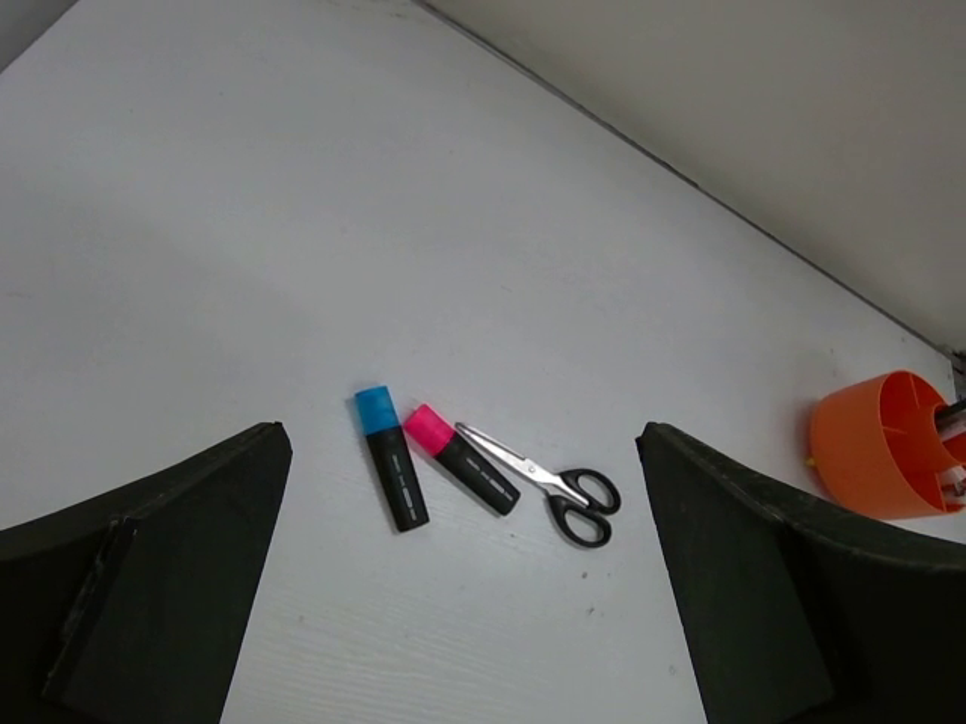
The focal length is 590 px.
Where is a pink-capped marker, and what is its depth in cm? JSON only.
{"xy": [427, 429], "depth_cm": 43.5}
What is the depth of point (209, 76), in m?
0.468
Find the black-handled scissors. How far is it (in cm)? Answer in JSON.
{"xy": [568, 496], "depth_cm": 48.3}
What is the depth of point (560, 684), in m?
0.432
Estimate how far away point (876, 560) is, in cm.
6.3
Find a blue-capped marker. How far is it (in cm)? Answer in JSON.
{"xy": [373, 403], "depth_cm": 42.2}
